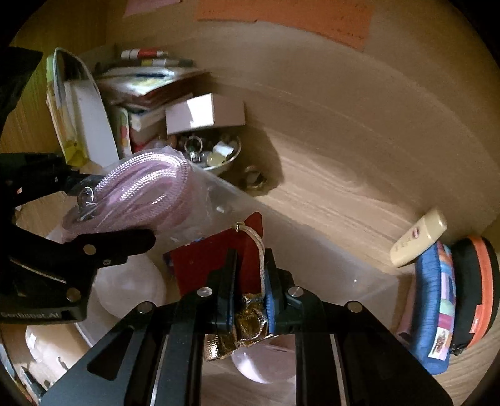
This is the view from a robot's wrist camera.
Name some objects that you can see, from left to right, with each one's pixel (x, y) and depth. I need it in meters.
- stack of books: [137, 89]; 0.145 m
- metal ring: [190, 140]; 0.203 m
- small white box: [210, 110]; 0.170 m

